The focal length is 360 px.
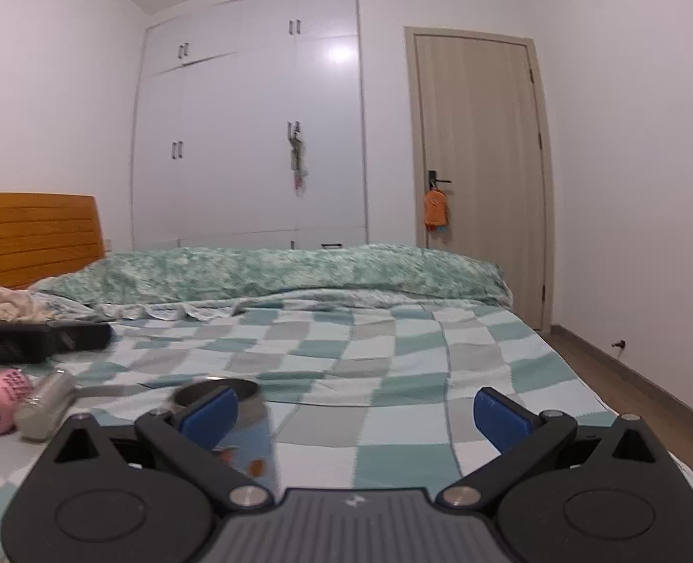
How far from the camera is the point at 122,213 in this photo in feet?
7.439

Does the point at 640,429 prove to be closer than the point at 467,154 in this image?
Yes

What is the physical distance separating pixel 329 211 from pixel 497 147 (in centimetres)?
115.7

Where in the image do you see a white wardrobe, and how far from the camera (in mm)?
[258,122], 2193 mm

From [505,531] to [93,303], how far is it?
1438mm

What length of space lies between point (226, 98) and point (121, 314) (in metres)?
1.817

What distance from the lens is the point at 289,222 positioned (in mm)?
2261

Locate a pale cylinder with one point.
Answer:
(47, 405)

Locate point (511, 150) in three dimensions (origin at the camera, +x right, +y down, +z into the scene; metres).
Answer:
(1.051, -0.860, 2.061)

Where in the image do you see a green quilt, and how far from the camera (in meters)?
(278, 271), 1.106 meters

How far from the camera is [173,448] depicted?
69 mm

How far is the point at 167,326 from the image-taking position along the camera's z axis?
0.916 meters

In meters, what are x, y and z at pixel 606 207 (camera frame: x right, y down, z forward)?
(1.360, -0.412, 1.526)

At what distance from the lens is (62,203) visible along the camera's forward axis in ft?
5.248

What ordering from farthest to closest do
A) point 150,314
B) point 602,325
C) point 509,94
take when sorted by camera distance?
1. point 509,94
2. point 602,325
3. point 150,314

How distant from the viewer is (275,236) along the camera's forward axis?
89.78 inches

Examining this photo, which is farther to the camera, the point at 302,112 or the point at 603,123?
the point at 302,112

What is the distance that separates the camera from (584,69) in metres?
1.464

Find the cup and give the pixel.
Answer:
(239, 419)

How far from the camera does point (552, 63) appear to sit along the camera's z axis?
5.918 feet

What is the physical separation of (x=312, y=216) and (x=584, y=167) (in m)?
1.683
